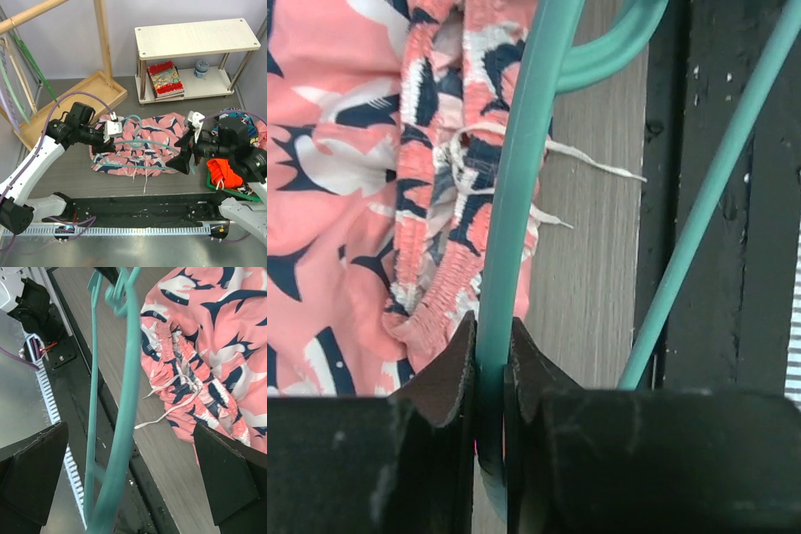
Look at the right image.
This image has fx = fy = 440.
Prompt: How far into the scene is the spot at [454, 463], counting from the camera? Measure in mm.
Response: 50 mm

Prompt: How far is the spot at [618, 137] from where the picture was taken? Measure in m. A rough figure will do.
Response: 0.37 m

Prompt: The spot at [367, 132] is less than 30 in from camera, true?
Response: yes

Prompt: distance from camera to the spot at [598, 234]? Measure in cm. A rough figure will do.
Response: 36 cm

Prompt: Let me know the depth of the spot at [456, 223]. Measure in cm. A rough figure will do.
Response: 31 cm

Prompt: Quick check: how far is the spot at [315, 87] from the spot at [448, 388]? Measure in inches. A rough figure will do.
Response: 13 in

